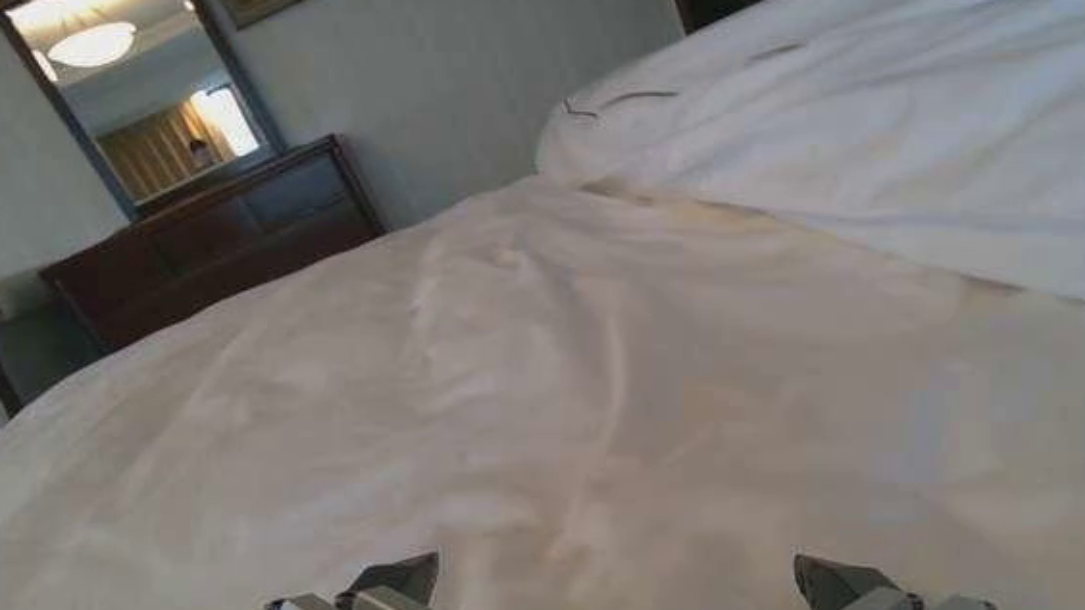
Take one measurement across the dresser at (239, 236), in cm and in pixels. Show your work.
Real size: about 114.0 cm
Edges: (73, 313), (358, 182)
Apparent size = sqrt((358 - 73)^2 + (313 - 182)^2) = 314 px
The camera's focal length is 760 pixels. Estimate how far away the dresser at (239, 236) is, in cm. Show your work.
Distance from the camera = focal length * real size / apparent size = 760 * 114.0 / 314 = 275.9 cm
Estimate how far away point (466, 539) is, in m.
0.329
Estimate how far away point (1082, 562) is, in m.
0.187
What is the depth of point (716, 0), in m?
3.151
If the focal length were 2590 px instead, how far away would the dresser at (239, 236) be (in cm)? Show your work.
Distance from the camera = focal length * real size / apparent size = 2590 * 114.0 / 314 = 940.3 cm
